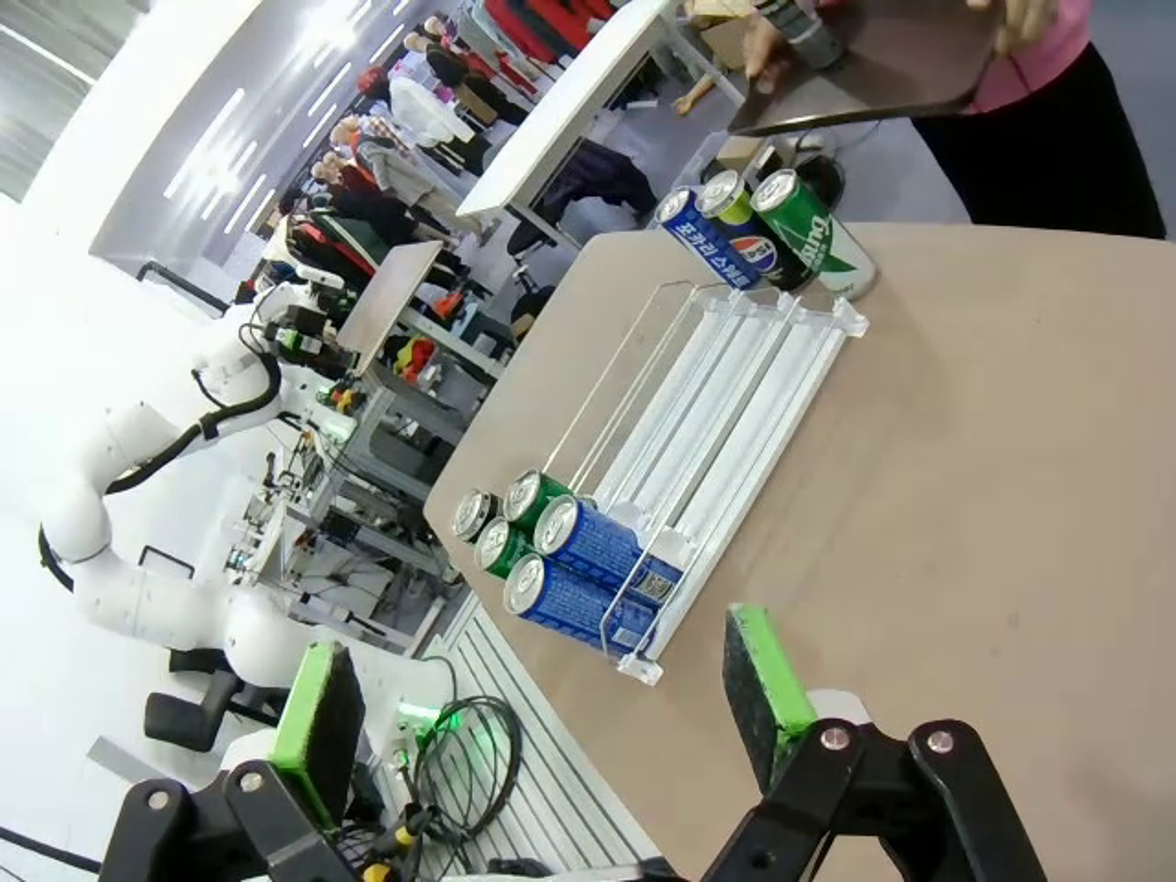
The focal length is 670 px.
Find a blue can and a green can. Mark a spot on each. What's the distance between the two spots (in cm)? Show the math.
Blue can: at (548, 596), depth: about 51.3 cm
Green can: at (504, 546), depth: about 58.1 cm
Offset in the image plane: about 5.2 cm
Depth offset = 58.1 - 51.3 = 6.8 cm
Distance = sqrt(offset in the image plane^2 + depth offset^2) = sqrt(5.2^2 + 6.8^2) = 8.6 cm
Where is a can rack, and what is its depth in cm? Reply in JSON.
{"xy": [724, 386], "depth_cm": 67.1}
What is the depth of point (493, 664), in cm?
102.7
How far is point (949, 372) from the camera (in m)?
0.475
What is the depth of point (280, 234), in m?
4.163
